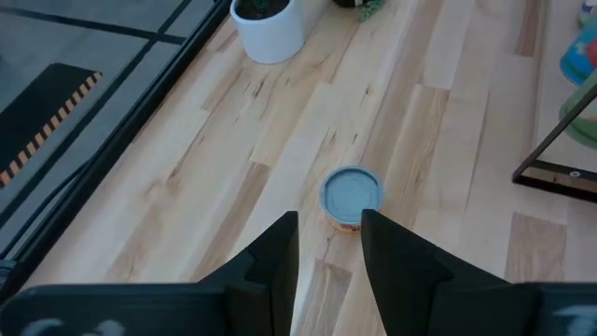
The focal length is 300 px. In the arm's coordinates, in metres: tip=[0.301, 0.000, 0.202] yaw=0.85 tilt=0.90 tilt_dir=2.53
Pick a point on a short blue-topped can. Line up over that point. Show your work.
Short blue-topped can: pixel (351, 192)
Going straight down, the gripper lands at: (342, 304)
Gap right in the picture ≈ 0.017 m
Gap up in the picture ≈ 0.104 m
Picture right, in the arm's axes = (cos(yaw), sin(yaw)) = (cos(0.85), sin(0.85)) = (0.660, 0.751)
Picture up, in the arm's axes = (-sin(yaw), cos(yaw)) = (-0.751, 0.660)
Move = gap right × picture right + gap up × picture up = 0.017 × (0.660, 0.751) + 0.104 × (-0.751, 0.660) = (-0.067, 0.081) m
New position = tip + move = (0.301, 0.000) + (-0.067, 0.081) = (0.234, 0.081) m
Distance to move = √((-0.067)² + 0.081²) = 0.105 m
Lined up already (within 0.02 m)? 0.105 ≥ 0.02, so no
